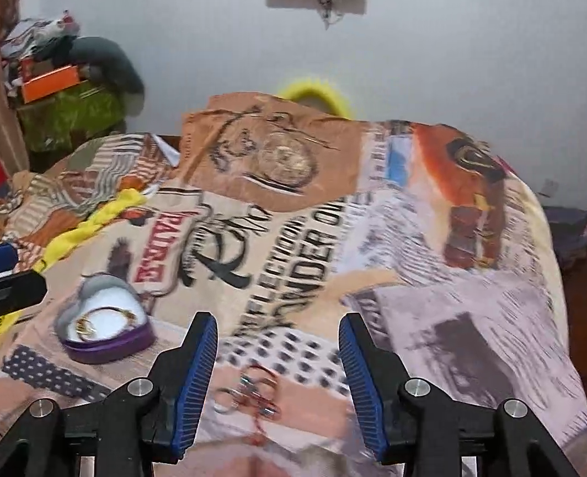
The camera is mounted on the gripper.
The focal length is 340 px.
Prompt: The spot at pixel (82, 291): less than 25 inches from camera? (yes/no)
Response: Yes

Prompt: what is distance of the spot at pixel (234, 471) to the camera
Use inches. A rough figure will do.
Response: About 7 inches

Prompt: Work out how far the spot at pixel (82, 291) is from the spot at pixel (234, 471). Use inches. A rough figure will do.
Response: About 10 inches

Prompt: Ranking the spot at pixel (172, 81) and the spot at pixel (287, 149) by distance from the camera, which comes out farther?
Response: The spot at pixel (172, 81)

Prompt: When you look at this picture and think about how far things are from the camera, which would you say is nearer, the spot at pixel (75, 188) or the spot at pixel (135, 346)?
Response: The spot at pixel (135, 346)

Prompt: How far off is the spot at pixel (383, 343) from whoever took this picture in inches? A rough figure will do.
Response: About 11 inches

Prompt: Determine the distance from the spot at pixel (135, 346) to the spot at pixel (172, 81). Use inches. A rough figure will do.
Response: About 63 inches

